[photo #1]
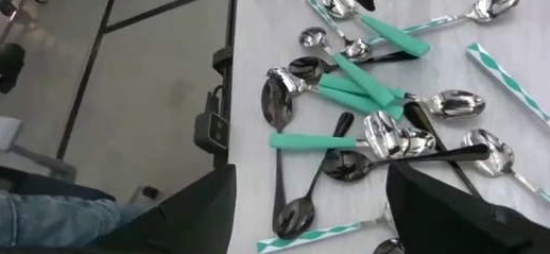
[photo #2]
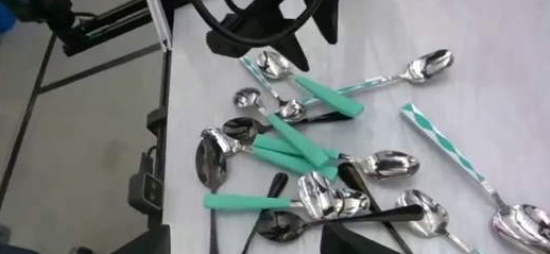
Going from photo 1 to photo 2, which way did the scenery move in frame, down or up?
down
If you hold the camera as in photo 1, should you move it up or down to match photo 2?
up
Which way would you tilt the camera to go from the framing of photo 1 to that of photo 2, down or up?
up
